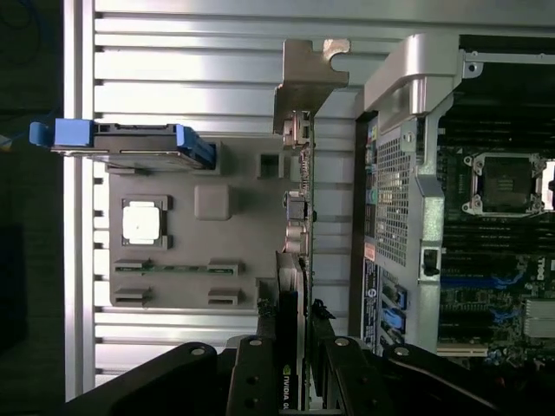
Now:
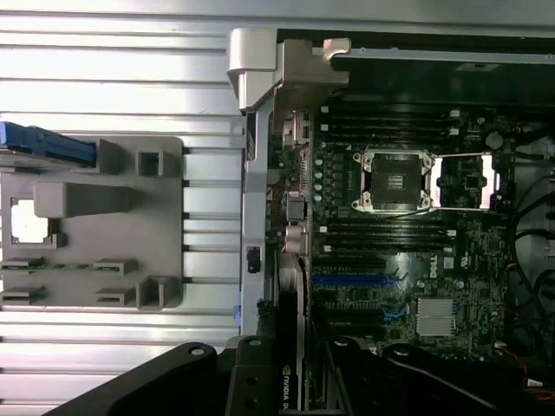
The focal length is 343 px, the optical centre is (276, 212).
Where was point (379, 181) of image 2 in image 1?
[490, 184]
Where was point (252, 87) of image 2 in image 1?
[431, 92]
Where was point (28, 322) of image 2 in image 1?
[132, 324]
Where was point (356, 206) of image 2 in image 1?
[466, 209]
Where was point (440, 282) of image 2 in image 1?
[547, 284]
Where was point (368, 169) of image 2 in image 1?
[479, 172]
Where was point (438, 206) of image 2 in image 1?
[550, 209]
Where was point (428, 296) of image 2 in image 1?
[536, 298]
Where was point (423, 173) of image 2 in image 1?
[533, 176]
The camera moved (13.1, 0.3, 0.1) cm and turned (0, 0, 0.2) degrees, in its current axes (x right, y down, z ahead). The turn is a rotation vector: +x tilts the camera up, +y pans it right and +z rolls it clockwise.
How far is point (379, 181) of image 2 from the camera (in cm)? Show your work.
Match in image 1: (490, 184)
Lens distortion: small
With the camera's turn undone = (490, 184) rotated by (0, 0, -0.2) degrees = (490, 183)
Parallax in x = 490 - 379 = 111 px
Pixels from centre = 490 - 276 = 214 px
Depth = (focal length · move right - pixels from centre · move ahead) / parallax = (343 · 13.1 - 214 · 0.1) / 111 = (4493.3 - 21.4) / 111 = 4471.9 / 111 = 40.3 cm
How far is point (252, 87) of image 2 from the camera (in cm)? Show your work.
Match in image 1: (431, 92)
Lens distortion: small
With the camera's turn undone = (431, 92) rotated by (0, 0, -0.2) degrees = (431, 91)
Parallax in x = 431 - 252 = 179 px
Pixels from centre = 431 - 276 = 155 px
Depth = (focal length · move right - pixels from centre · move ahead) / parallax = (343 · 13.1 - 155 · 0.1) / 179 = (4493.3 - 15.5) / 179 = 4477.8 / 179 = 25.0 cm
